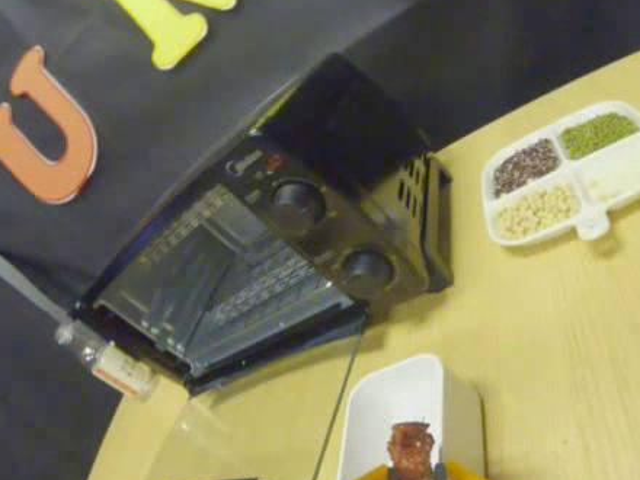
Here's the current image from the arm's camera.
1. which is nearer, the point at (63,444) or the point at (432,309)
point at (432,309)
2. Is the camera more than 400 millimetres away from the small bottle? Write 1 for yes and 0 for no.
1
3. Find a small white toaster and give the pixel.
Not in the image
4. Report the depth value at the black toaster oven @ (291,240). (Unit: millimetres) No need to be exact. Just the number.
335
